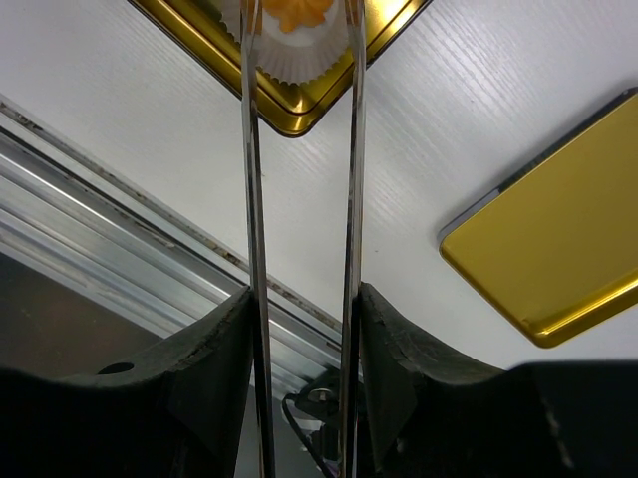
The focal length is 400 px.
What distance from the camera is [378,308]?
114 mm

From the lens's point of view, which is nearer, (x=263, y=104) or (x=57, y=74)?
(x=263, y=104)

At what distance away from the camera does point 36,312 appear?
0.368 meters

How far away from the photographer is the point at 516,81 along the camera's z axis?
0.822 feet

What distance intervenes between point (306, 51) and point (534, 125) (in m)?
0.165

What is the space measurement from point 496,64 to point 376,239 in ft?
0.485

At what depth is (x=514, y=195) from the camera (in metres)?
0.287

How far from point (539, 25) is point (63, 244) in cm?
38.3

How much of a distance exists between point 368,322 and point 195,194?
232 mm

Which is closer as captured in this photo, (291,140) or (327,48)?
(327,48)

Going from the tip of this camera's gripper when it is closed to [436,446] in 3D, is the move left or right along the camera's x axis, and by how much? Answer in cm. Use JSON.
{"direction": "right", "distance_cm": 2.0}

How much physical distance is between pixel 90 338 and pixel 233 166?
9.61 inches

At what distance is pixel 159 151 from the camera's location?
28.1 cm

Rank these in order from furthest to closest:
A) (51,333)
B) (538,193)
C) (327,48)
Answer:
(51,333), (538,193), (327,48)

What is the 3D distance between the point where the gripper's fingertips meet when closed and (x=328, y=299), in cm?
20.9

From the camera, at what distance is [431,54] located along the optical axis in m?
0.243

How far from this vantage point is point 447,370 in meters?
0.069

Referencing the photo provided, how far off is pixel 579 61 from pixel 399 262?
18.4 cm

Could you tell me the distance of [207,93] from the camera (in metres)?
0.257

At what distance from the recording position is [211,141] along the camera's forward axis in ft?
0.907

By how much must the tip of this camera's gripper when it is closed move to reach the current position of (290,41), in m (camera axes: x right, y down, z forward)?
(-0.011, -0.125, 0.057)

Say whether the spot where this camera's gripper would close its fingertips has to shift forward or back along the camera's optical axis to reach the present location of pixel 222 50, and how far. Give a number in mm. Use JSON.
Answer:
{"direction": "forward", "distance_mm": 54}

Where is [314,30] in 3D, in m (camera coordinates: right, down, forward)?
(-0.003, -0.111, 0.205)

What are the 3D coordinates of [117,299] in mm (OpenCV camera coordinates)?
(-187, 53, 358)

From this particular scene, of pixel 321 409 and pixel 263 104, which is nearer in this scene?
pixel 263 104

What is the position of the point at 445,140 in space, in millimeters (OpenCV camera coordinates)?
(86, -70, 273)

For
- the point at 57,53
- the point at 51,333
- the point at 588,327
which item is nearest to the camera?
the point at 57,53
